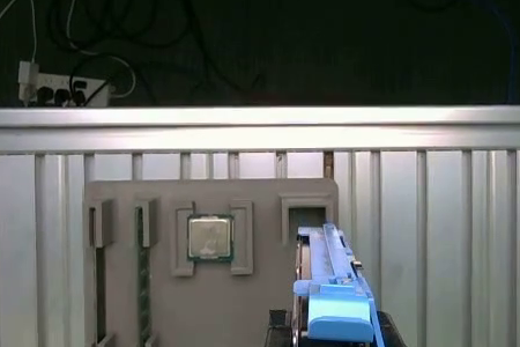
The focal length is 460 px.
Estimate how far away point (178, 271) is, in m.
0.36
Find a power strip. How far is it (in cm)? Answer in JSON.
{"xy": [53, 83], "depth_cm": 118.4}
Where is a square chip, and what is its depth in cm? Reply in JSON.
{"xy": [210, 238], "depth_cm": 36.3}
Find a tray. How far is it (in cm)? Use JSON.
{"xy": [261, 300], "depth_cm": 37.7}
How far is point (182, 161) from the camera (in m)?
0.38
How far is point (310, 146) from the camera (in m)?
0.39
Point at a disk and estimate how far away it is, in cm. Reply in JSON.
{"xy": [329, 275], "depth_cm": 16.1}
